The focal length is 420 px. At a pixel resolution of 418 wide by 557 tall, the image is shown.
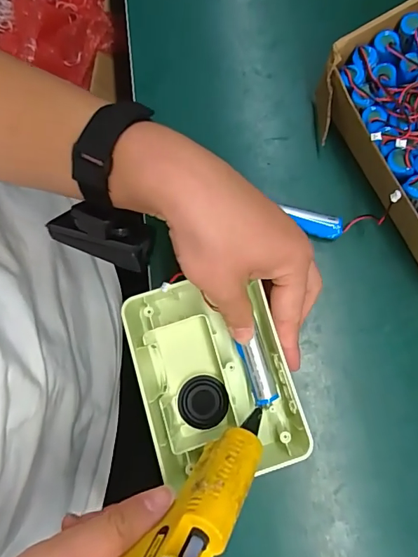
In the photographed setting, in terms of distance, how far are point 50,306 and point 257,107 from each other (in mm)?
258

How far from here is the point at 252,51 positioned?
383 mm

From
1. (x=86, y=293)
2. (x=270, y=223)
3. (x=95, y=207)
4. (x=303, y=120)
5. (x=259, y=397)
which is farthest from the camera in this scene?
(x=86, y=293)

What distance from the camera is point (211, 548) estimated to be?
10.03 inches

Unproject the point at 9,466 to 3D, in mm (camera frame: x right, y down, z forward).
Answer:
(-155, 144, 363)

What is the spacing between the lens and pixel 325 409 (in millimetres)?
348

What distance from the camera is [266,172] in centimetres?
37.0

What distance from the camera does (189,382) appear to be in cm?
34.7

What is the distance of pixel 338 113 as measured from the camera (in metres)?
0.337

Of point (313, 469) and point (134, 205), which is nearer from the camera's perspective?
point (134, 205)

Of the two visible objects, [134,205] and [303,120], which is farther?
[303,120]

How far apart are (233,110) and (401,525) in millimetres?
365

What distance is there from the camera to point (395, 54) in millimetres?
297

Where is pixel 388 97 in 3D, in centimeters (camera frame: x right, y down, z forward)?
(13.3, -13.6, 29.3)

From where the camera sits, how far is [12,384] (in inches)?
13.40

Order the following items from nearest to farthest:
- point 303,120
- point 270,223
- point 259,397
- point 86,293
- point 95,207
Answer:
point 270,223
point 95,207
point 259,397
point 303,120
point 86,293

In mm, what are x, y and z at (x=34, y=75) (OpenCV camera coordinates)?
(-117, -138, 277)

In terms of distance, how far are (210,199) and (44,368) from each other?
0.217m

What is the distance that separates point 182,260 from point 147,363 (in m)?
0.123

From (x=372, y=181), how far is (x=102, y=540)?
1.056 feet

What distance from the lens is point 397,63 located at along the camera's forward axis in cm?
29.8

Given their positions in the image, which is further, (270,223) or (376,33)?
(376,33)

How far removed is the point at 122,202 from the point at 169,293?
11.2 cm
